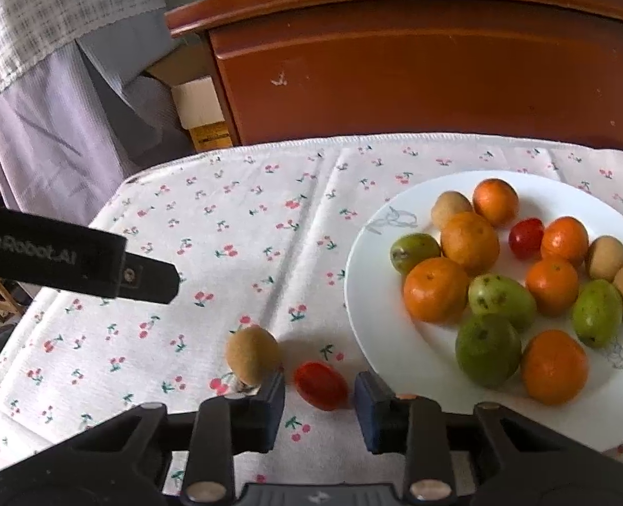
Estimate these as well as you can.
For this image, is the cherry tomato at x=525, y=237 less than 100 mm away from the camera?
No
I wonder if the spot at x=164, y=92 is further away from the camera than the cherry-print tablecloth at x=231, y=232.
Yes
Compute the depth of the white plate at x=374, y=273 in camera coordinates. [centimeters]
Somewhere near 20 cm.
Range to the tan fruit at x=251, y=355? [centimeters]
17 cm from the camera.
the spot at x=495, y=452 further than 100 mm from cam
No
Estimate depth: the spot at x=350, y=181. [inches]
It's roughly 12 in from the lens.
